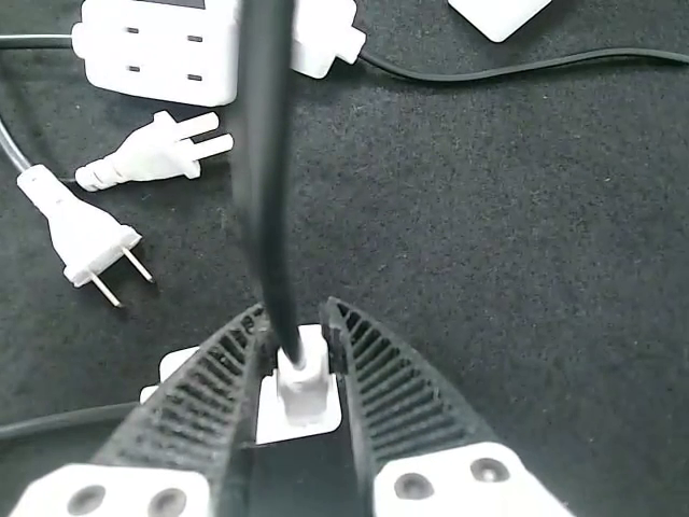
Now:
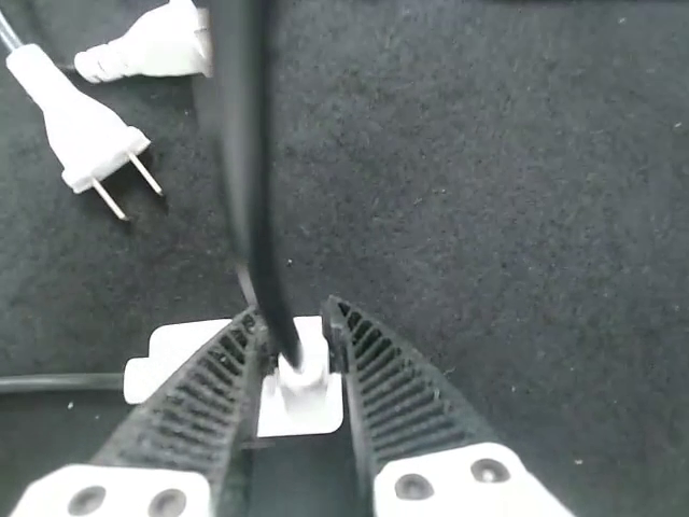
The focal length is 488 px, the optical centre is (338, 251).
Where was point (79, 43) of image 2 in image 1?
[79, 160]
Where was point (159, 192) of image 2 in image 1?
[150, 279]
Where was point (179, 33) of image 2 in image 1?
[162, 145]
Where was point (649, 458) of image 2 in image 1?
[632, 493]
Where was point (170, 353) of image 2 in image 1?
hidden
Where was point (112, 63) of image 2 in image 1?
[107, 173]
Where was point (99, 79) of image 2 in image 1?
[96, 187]
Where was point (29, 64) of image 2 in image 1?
[36, 181]
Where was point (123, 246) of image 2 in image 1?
[118, 331]
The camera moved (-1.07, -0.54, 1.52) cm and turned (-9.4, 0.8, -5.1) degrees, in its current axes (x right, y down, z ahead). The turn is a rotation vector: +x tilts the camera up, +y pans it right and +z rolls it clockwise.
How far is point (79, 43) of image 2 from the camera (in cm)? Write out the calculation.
In image 1: (79, 160)
Lens distortion: small
Without the rotation = (79, 160) rotated by (9.4, -0.8, 5.1) degrees = (70, 48)
Disparity in x = 70 - 79 = -9 px, too small to triangulate
Depth by eye: about 14.9 cm
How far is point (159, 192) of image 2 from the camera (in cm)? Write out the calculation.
In image 1: (150, 279)
Lens distortion: small
Without the rotation = (150, 279) rotated by (9.4, -0.8, 5.1) degrees = (143, 181)
Disparity in x = 143 - 159 = -16 px
Pixels from centre = 143 - 338 = -195 px
Depth = (focal length * move right - pixels from centre * move ahead) / disparity = (488 * (-1.07) - (-195) * 1.52) / (-16) = (-522.16 - (-296.4)) / (-16) = -225.76 / (-16) = 14.1 cm
